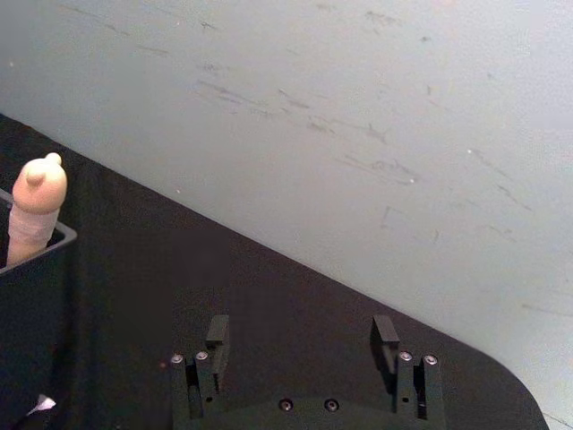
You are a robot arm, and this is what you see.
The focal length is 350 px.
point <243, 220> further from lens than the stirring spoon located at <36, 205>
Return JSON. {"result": true}
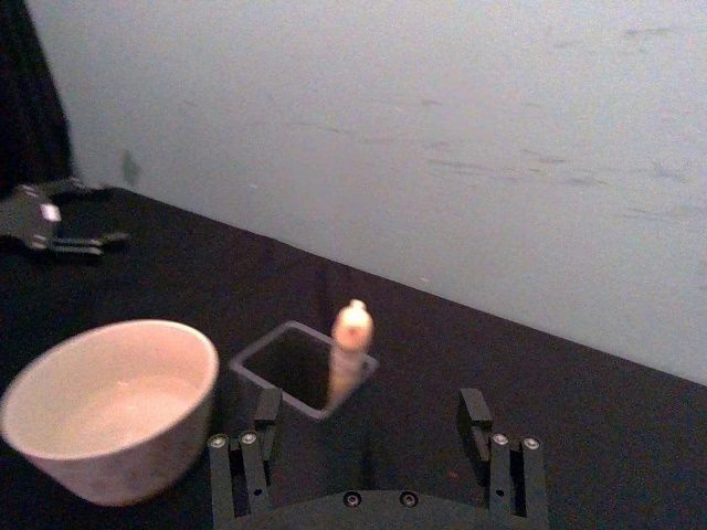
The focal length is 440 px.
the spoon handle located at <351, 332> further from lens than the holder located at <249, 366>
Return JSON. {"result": false}
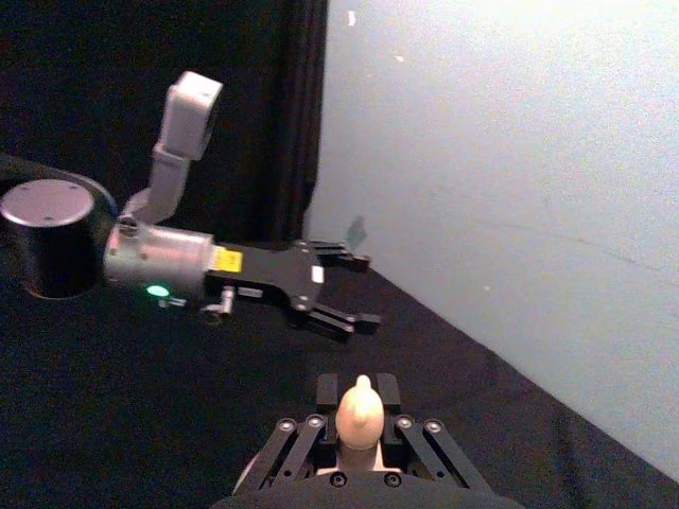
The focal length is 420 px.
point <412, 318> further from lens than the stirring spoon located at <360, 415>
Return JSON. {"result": true}
